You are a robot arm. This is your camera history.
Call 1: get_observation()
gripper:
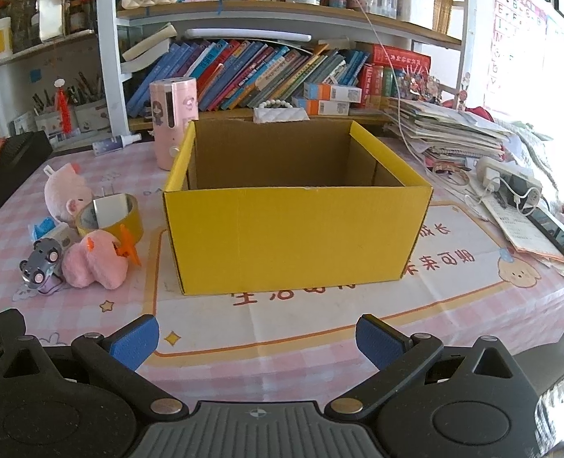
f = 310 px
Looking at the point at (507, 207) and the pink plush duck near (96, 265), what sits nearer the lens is the pink plush duck near (96, 265).
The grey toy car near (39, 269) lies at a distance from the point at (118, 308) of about 10 centimetres.
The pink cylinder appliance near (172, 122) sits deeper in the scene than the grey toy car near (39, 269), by 22 centimetres.
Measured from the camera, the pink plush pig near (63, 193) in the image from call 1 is 34 centimetres away.
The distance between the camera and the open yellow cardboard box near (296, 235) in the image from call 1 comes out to 27 centimetres.
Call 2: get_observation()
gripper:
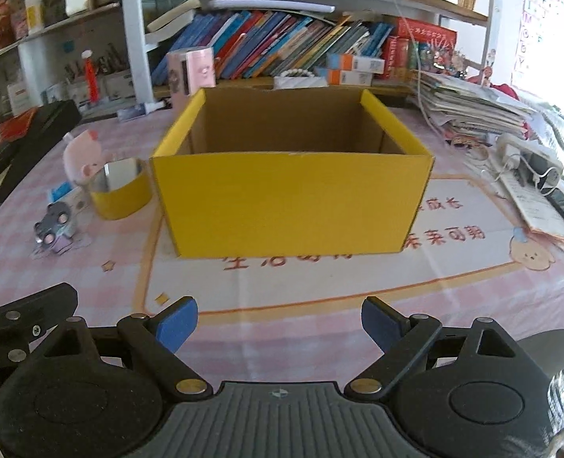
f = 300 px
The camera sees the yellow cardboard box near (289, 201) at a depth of 25 centimetres.
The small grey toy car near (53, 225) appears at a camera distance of 27 centimetres.
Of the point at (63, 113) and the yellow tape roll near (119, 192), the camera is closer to the yellow tape roll near (119, 192).
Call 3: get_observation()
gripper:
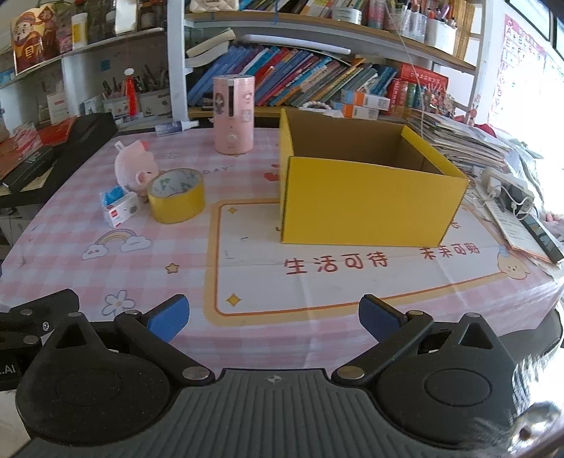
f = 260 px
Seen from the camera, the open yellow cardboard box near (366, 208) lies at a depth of 29 centimetres.
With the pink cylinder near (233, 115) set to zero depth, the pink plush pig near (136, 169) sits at -11 centimetres.
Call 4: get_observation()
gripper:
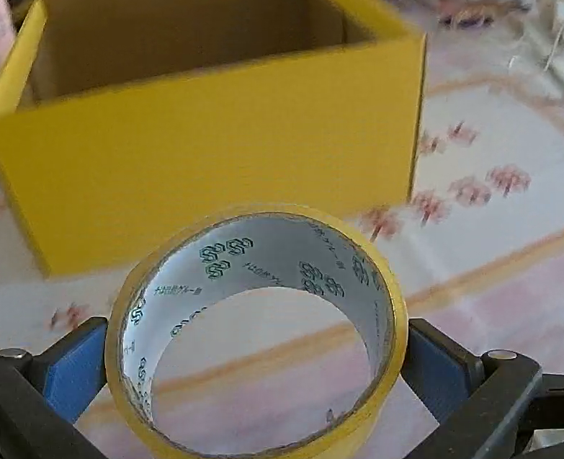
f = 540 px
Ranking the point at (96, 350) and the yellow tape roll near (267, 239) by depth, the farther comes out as the yellow tape roll near (267, 239).
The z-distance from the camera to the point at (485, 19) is 57 centimetres.
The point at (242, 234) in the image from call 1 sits 26 centimetres from the camera.
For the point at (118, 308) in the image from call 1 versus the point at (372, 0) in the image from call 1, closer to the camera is the point at (118, 308) in the image from call 1.
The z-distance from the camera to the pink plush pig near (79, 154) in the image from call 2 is 35 centimetres.
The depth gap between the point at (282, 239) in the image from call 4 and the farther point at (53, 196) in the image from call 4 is 12 centimetres.
